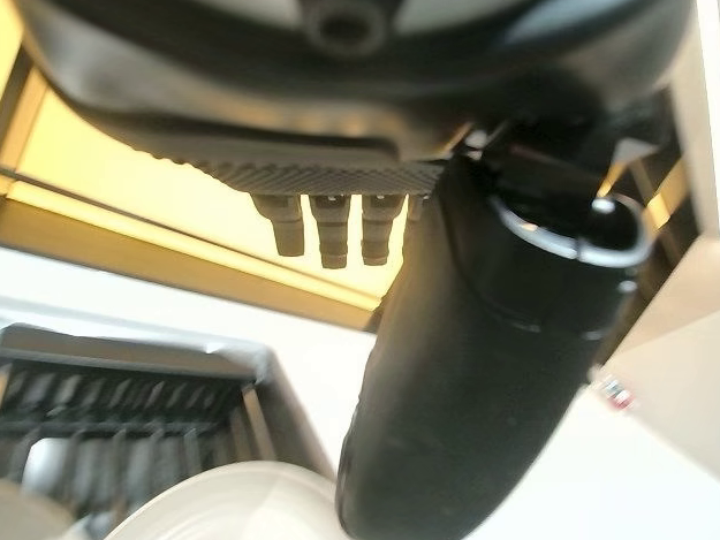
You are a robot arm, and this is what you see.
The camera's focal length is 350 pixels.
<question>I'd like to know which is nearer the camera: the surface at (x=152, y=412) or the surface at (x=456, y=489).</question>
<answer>the surface at (x=456, y=489)</answer>
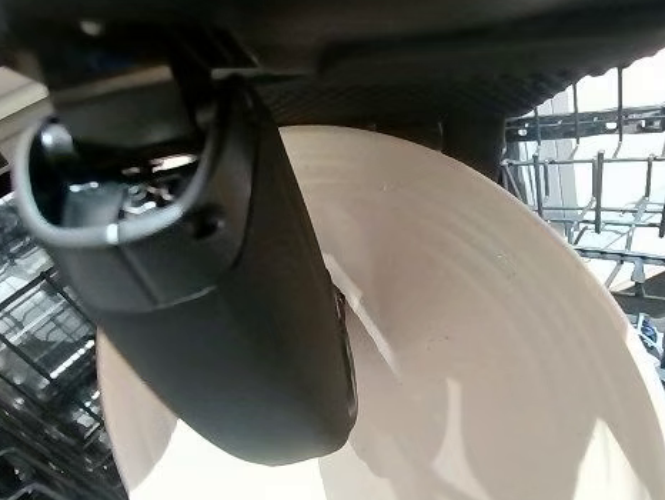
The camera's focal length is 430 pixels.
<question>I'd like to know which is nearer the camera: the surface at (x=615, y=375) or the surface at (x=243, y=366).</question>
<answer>the surface at (x=243, y=366)</answer>
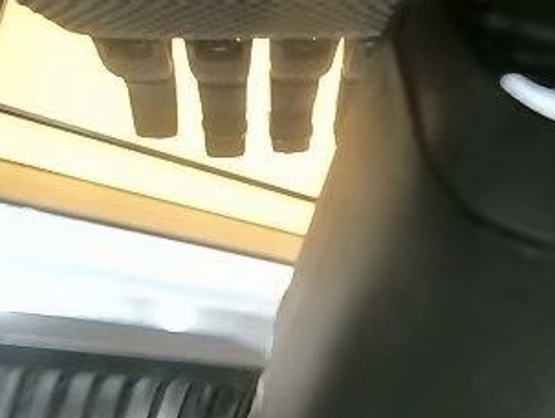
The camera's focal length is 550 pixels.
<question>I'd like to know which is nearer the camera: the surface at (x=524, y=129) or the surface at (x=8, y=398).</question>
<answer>the surface at (x=524, y=129)</answer>
